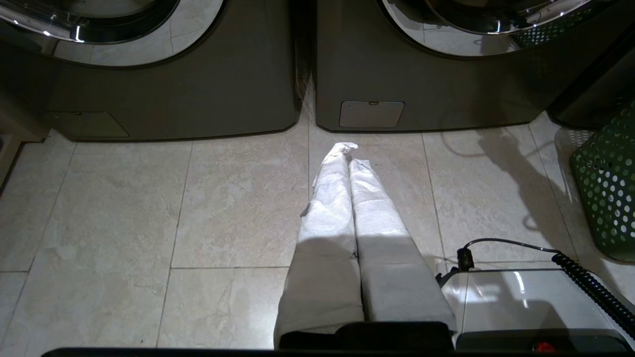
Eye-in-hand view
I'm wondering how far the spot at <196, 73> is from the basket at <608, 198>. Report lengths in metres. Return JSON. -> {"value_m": 1.041}
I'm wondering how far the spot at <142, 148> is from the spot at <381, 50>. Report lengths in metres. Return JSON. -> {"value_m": 0.768}
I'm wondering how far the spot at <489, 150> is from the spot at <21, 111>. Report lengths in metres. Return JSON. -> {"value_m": 1.344}
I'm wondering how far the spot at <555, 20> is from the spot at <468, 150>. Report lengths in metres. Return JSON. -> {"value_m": 0.402}
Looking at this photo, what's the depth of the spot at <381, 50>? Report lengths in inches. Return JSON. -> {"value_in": 27.4}
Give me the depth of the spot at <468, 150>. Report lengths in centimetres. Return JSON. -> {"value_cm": 96.1}
